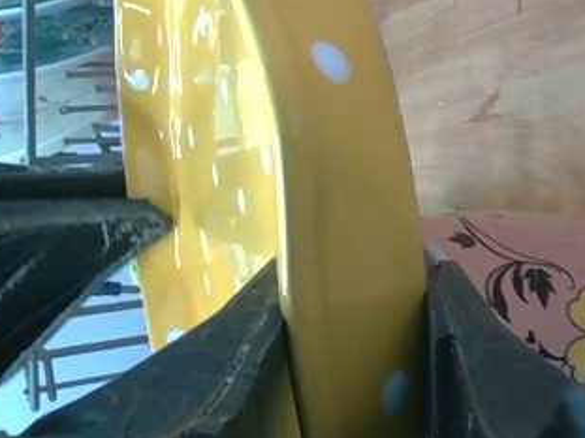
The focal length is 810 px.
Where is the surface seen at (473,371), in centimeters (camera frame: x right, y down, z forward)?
(2.0, 1.7, 8.7)

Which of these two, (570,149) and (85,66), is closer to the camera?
(570,149)

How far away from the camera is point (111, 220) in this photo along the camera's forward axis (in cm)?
26.6

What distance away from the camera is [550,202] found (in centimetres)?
29.4

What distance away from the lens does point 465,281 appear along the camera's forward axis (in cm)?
12.3

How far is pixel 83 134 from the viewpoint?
1.935 ft

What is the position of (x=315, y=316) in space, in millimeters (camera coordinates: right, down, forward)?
(4, 14, 116)

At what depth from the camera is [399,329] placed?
123 millimetres

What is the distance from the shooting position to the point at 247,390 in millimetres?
92

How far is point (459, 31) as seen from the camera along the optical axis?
1.105ft

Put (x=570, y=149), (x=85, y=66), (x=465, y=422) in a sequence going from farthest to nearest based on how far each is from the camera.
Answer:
1. (x=85, y=66)
2. (x=570, y=149)
3. (x=465, y=422)

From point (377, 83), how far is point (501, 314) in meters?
0.070

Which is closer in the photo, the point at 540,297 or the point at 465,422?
the point at 465,422

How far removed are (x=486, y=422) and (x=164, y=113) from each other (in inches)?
8.14

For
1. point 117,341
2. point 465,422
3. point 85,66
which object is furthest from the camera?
point 85,66

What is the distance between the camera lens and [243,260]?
22.4cm

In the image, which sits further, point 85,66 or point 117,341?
point 85,66

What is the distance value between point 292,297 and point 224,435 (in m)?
0.035

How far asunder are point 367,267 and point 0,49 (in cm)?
51.9

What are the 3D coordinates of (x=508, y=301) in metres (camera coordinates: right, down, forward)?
(0.047, 0.018, 0.172)

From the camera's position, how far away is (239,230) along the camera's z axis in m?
0.223

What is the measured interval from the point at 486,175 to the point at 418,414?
217mm

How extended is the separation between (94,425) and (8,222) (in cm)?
18.6
